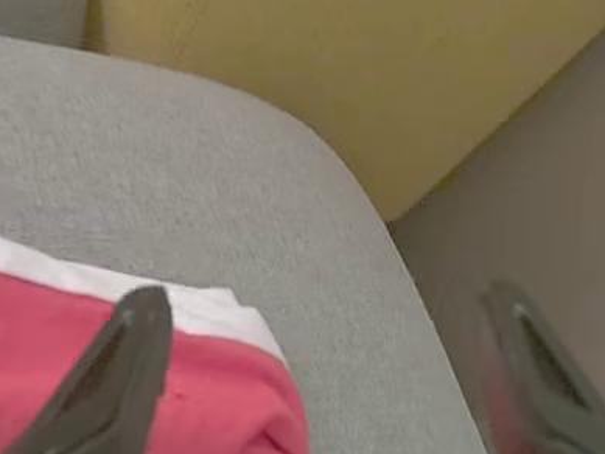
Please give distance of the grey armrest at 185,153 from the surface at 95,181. 0.048 metres.
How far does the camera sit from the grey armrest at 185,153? 0.314 metres.
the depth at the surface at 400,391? 0.295 metres.
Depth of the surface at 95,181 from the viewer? 0.277 metres.
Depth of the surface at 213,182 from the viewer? 0.311 metres.
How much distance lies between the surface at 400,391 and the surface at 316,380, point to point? 0.041 metres.
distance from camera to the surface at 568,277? 0.570 metres.
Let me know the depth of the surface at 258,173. 0.330 metres.
